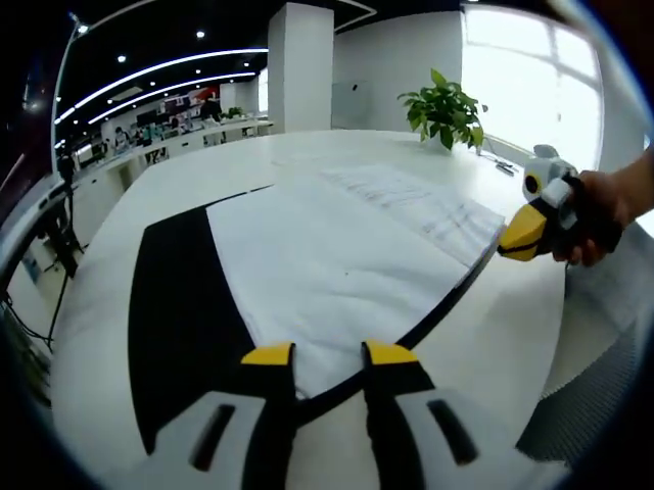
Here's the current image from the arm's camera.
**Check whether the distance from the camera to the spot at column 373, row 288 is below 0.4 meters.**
yes

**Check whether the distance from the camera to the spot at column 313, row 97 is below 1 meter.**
no

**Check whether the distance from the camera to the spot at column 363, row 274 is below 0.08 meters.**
no

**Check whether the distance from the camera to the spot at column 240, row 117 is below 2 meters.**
no

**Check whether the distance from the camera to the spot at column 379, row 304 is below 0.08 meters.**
no

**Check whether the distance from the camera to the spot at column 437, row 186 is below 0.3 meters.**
no

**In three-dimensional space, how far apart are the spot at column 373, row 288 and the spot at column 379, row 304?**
0.016 meters

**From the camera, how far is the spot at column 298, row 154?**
0.548 meters

